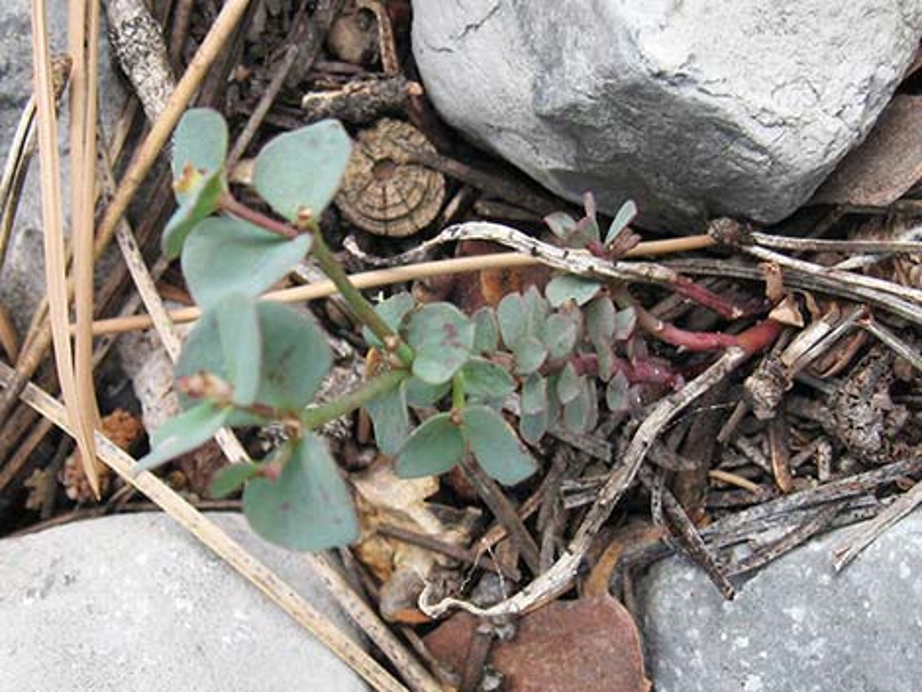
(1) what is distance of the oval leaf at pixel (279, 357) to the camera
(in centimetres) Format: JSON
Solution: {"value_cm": 14.7}
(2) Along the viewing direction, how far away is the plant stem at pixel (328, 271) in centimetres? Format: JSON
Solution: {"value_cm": 15.6}
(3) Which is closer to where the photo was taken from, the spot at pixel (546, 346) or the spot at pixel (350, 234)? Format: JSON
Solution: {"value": "spot at pixel (546, 346)"}
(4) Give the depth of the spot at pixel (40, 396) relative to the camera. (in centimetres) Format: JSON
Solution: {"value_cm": 22.9}
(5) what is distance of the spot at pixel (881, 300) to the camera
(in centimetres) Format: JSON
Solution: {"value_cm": 20.7}
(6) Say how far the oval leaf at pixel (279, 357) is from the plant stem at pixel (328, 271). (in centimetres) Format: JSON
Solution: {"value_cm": 1.2}
